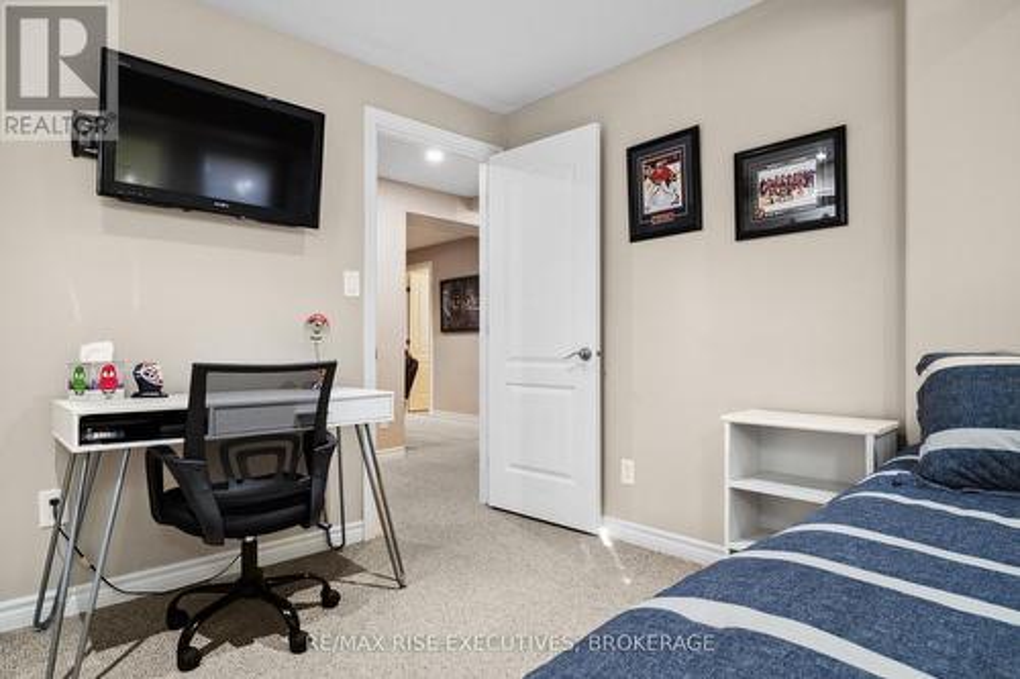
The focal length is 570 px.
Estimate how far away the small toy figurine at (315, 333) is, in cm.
277.1
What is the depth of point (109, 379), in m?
2.05
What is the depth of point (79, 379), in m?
2.04
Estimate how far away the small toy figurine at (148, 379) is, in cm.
213.5
